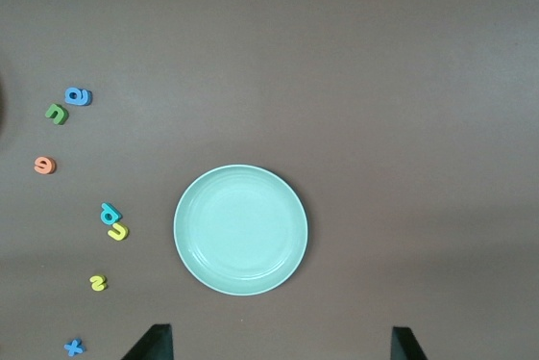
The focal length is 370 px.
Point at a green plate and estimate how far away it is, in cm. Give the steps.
Location: (240, 229)
Edges: (173, 230), (307, 230)
Span in the image = 307 − 173 = 134 px
Actual span ≈ 20.0 cm
Distance = focal length × actual span ÷ span in the image = 370 × 20.0 ÷ 134 = 55.2 cm
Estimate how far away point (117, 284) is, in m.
0.591
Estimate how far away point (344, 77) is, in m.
0.538
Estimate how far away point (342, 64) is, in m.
0.535
